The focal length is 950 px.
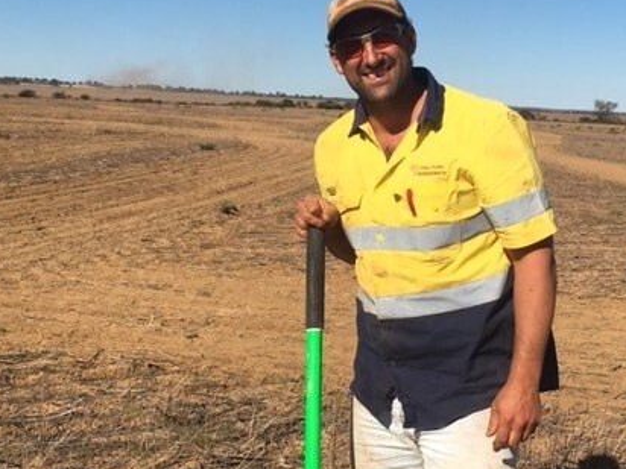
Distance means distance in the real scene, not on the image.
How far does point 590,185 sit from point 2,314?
1717cm

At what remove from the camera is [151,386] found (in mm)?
5729

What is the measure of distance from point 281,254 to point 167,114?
47.0 meters

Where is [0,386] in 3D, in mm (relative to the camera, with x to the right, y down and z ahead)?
(-1809, 883, 5599)

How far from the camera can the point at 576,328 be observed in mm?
7615

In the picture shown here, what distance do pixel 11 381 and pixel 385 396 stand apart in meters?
3.73

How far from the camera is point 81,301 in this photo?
798 centimetres

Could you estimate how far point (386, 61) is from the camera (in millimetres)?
2375

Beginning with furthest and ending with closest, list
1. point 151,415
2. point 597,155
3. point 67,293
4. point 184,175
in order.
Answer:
1. point 597,155
2. point 184,175
3. point 67,293
4. point 151,415

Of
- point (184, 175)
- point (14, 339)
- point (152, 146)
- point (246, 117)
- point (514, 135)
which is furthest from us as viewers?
point (246, 117)

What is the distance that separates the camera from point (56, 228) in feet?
38.8

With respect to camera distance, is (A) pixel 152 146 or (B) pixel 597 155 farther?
(B) pixel 597 155

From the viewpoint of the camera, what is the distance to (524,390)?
7.49 ft

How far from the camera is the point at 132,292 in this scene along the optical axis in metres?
8.48

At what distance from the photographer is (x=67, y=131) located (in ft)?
96.7

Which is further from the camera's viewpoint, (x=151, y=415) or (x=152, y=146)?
(x=152, y=146)

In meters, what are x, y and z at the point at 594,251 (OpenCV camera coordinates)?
(3.48, 0.20, 11.53)

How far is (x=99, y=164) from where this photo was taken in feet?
65.4

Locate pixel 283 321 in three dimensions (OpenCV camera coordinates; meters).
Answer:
(-0.24, 0.70, 7.64)

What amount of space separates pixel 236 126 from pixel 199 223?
33.4 m

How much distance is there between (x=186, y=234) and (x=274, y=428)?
7091 mm

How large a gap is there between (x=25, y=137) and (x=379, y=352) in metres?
24.1

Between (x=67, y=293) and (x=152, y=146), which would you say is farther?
(x=152, y=146)
